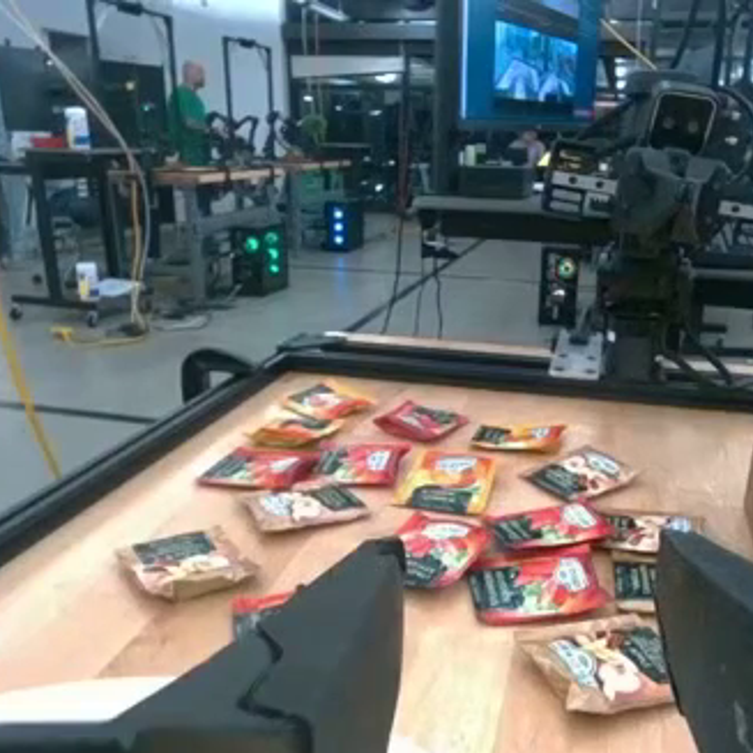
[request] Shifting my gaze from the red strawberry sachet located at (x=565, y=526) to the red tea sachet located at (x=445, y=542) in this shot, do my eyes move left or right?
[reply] left
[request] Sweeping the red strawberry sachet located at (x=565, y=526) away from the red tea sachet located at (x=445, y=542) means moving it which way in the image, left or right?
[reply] right
